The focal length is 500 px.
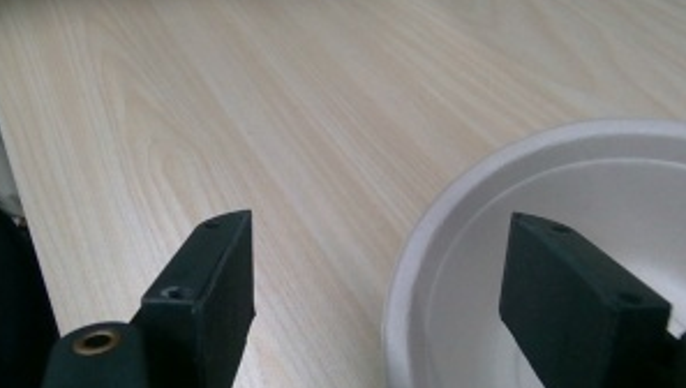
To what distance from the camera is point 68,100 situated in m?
0.266

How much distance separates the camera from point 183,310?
2.69 inches

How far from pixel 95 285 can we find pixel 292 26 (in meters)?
0.160

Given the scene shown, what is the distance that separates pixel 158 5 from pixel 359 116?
155mm

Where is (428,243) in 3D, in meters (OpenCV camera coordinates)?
(0.024, 0.014, 0.143)

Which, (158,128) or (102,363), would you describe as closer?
(102,363)

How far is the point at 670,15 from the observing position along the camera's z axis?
0.747ft

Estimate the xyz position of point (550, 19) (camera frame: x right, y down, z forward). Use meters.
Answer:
(0.097, -0.081, 0.238)

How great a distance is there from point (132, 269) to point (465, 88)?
0.163m

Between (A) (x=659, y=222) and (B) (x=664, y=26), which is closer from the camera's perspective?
(A) (x=659, y=222)

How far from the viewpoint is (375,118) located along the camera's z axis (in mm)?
225

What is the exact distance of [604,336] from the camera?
0.071 m

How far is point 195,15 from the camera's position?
0.938ft

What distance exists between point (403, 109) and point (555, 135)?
0.084m

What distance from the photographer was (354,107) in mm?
231

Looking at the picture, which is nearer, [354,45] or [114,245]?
[114,245]

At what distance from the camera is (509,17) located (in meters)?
0.243
